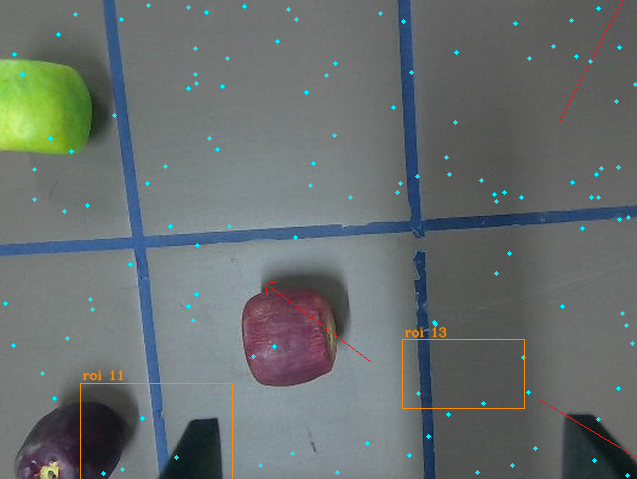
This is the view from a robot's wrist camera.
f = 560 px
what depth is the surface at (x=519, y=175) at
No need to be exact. 0.46m
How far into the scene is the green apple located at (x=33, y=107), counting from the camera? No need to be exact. 0.42m
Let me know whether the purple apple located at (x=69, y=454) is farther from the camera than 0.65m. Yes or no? No
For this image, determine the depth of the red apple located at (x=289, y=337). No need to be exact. 0.43m
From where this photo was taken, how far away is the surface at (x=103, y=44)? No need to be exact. 0.47m
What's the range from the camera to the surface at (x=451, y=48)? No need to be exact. 0.45m
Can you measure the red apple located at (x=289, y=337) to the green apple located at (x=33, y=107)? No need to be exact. 0.25m
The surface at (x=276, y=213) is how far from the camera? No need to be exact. 0.48m
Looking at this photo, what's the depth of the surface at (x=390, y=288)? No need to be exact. 0.48m
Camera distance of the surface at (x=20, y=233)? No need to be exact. 0.51m
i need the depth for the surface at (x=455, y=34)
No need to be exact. 0.44m
